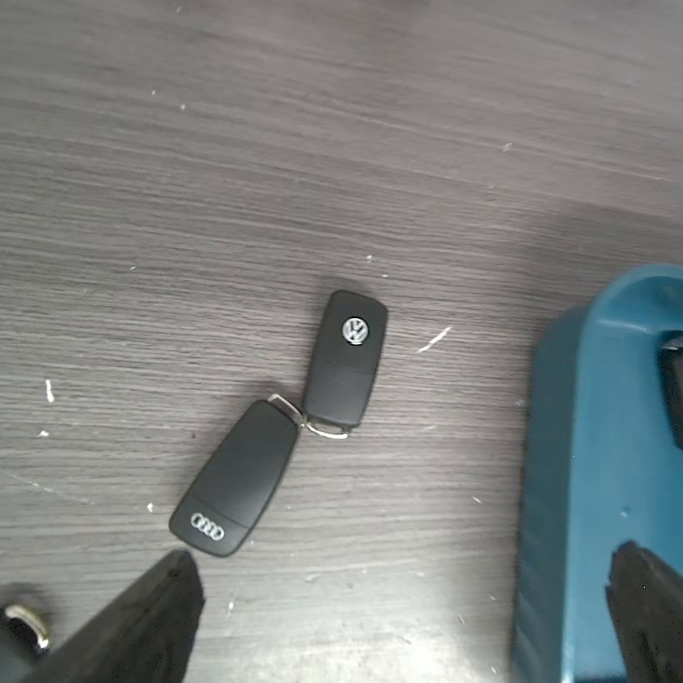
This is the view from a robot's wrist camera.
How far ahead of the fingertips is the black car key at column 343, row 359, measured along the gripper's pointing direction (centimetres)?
13 cm.
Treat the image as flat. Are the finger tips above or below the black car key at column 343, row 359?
Below.
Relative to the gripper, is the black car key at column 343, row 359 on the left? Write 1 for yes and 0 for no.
1
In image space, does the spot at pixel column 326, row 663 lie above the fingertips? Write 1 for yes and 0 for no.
0.
